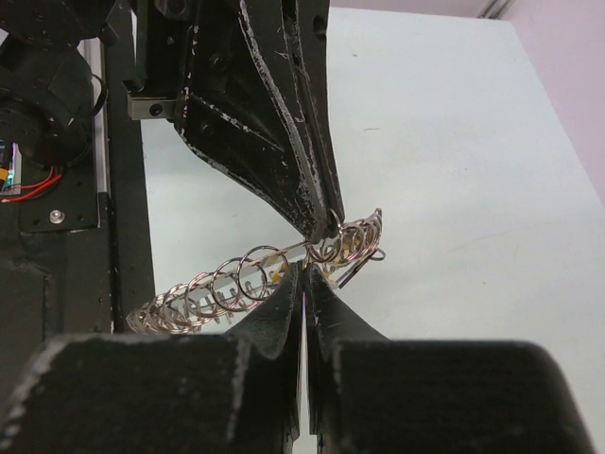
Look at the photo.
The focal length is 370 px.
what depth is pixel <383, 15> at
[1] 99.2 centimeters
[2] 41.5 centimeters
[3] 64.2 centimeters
3
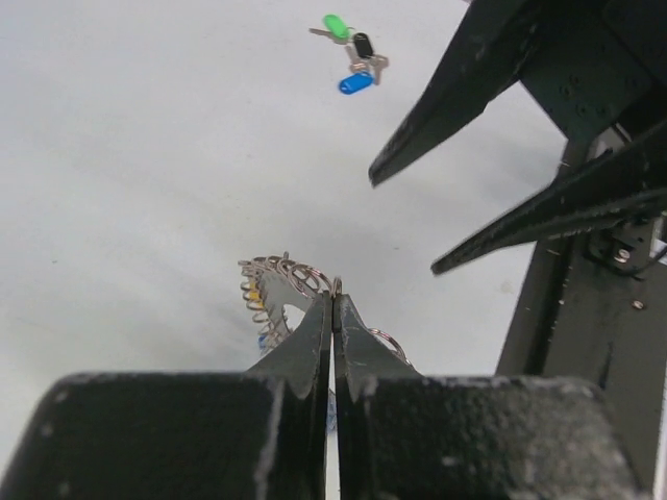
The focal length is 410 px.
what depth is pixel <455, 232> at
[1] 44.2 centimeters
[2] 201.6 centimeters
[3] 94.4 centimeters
1
